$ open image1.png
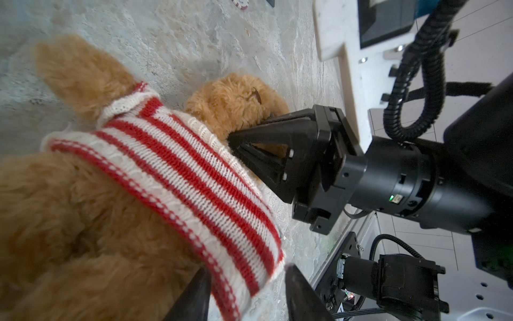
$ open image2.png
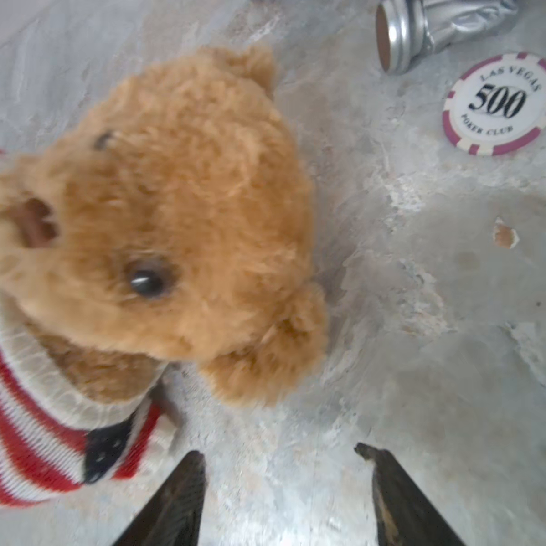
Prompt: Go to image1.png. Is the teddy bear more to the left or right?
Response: left

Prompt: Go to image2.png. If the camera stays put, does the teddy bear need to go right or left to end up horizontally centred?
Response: right

